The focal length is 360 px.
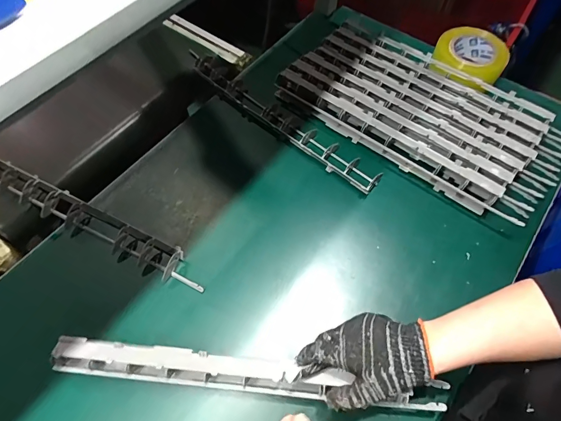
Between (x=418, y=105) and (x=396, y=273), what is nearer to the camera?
(x=396, y=273)

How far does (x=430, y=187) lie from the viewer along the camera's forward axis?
0.585 meters

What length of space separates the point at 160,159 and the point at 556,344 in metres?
0.588

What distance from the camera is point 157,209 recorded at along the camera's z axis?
579mm

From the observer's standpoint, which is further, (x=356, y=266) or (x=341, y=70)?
(x=341, y=70)

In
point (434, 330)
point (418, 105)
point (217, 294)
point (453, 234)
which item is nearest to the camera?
point (434, 330)

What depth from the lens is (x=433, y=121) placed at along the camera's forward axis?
1.959 ft

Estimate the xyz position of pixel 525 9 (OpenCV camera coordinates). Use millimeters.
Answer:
(991, -813, 1439)

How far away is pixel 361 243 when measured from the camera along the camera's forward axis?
0.543 meters

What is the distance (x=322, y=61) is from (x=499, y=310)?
51.3cm

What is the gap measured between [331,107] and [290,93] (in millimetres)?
83

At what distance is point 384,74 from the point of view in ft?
2.098

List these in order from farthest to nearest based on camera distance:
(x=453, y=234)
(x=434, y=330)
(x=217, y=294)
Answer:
(x=453, y=234), (x=217, y=294), (x=434, y=330)

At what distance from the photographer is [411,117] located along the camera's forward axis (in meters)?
0.600

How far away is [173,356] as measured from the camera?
0.417m

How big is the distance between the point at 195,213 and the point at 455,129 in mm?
448

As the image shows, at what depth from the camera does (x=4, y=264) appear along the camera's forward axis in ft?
1.772

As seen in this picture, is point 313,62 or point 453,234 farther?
point 313,62

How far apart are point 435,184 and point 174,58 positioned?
1.821ft

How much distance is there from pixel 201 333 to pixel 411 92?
0.521m

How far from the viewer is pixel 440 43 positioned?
2.193ft

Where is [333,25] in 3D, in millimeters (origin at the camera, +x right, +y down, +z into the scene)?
(110, -382, 738)

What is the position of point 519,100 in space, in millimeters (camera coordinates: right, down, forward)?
(407, -188, 607)
